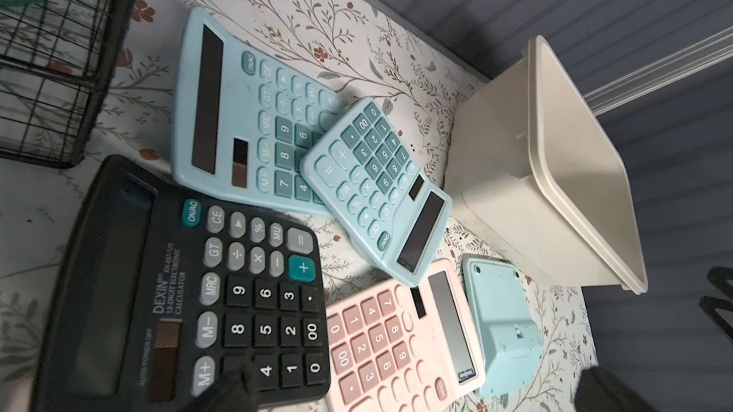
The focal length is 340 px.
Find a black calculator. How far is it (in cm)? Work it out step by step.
Position in the image: (179, 293)
Endpoints: (54, 288), (327, 351)
Size in the image = sqrt((327 - 54)^2 + (351 - 288)^2) = 280 px
Actual size: about 14.8 cm
Depth = focal length * actual size / size in the image = 340 * 14.8 / 280 = 18.0 cm
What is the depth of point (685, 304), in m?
0.61
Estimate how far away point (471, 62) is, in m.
0.62
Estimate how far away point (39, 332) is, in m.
0.17
